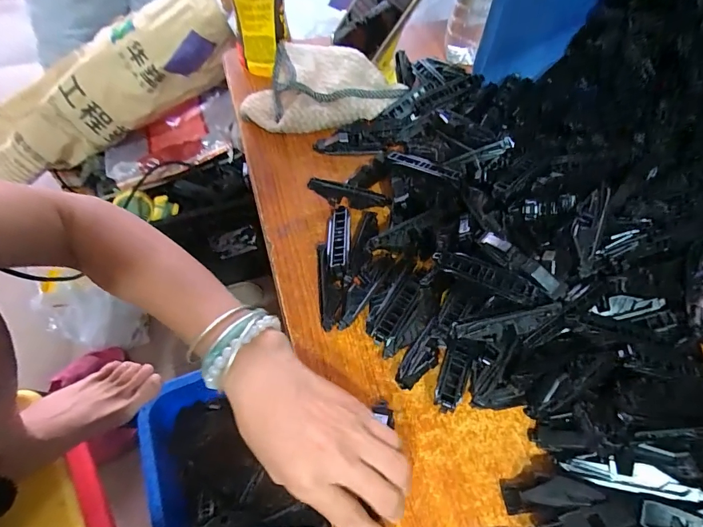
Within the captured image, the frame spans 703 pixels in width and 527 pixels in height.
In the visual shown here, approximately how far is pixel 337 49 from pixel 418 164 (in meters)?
0.190

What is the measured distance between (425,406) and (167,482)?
0.501 m

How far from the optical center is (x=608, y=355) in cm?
28.2

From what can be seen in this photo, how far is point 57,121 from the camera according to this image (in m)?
0.777

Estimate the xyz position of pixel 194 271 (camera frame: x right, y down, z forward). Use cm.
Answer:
(-12.0, 0.6, 30.5)

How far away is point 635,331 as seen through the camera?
0.966ft

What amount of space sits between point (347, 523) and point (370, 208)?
26.5cm

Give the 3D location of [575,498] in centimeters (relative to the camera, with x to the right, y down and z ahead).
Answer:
(14.2, 14.9, 25.3)

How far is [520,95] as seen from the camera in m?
0.440

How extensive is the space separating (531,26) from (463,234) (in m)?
0.313

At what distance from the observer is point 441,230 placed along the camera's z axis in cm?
34.5

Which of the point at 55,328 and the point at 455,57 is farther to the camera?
the point at 55,328

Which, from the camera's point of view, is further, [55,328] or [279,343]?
[55,328]

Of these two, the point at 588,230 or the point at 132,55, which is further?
the point at 132,55

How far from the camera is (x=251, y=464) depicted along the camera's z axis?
25.27 inches

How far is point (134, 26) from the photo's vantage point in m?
0.681

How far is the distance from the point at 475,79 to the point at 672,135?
0.203 metres

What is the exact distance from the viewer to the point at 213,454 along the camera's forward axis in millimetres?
641

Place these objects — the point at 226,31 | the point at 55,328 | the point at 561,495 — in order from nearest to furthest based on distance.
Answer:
the point at 561,495
the point at 226,31
the point at 55,328

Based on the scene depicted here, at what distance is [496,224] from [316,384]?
0.663 feet

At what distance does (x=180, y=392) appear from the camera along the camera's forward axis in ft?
2.228

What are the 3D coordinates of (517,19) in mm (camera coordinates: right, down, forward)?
(191, -280, 457)

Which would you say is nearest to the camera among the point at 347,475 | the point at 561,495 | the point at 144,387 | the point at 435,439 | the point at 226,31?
the point at 347,475
